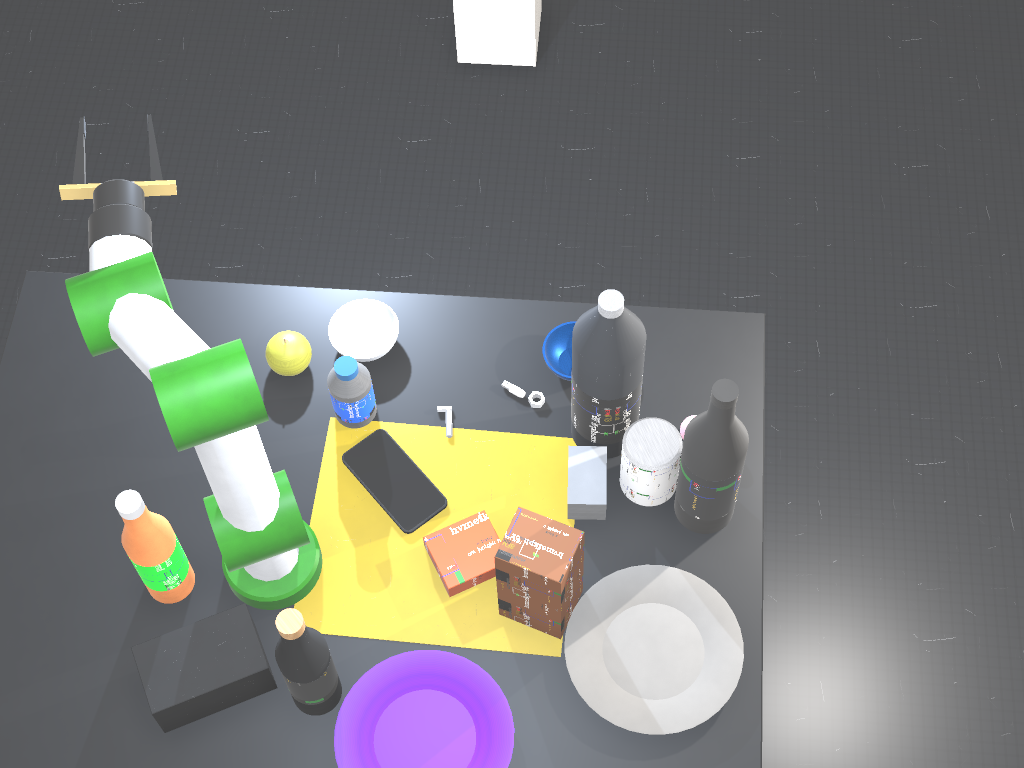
depth to the bottle at (x=306, y=665)	5.8 feet.
distance from camera to the phone at (x=394, y=481)	6.7 feet.
the spot at (x=545, y=295) depth estimate	9.6 feet.
extra depth of the spot at (x=938, y=124) over the spot at (x=359, y=740)	4.0 feet.
camera depth of the spot at (x=498, y=721)	6.2 feet.
the spot at (x=157, y=231) vs the spot at (x=589, y=461) closest	The spot at (x=589, y=461).
the spot at (x=461, y=647) z distance from camera	6.4 feet.
